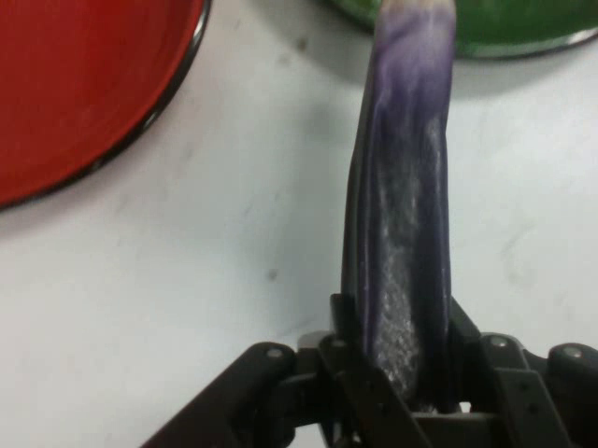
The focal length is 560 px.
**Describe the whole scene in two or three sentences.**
A black gripper at the bottom of the view is at a long, dark purple object that looks like an eggplant. Part of a red plate with a dark rim is at the upper left, and part of a green plate is at the top right. They are on a whitish surface with a few small dark marks.

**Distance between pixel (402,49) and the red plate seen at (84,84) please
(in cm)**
15.8 cm.

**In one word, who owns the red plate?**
Unknown

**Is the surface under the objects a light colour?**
Yes, it's whitish.

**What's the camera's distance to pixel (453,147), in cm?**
26.5 cm.

